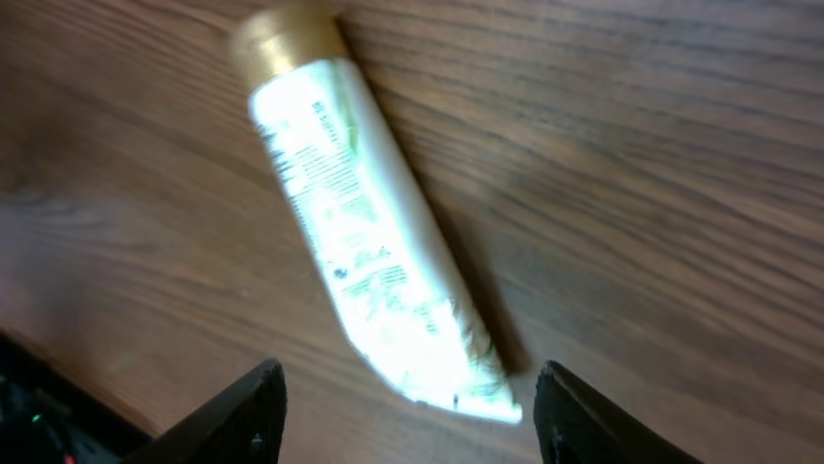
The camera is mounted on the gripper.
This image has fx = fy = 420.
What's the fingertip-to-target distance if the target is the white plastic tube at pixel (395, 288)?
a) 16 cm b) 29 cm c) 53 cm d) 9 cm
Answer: d
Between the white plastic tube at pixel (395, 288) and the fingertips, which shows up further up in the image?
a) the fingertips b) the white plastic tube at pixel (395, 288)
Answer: b
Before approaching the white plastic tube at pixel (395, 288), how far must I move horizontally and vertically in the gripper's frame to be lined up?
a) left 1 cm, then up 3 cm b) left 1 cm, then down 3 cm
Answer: b
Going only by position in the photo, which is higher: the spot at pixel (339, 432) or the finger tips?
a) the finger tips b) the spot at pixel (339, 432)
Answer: a
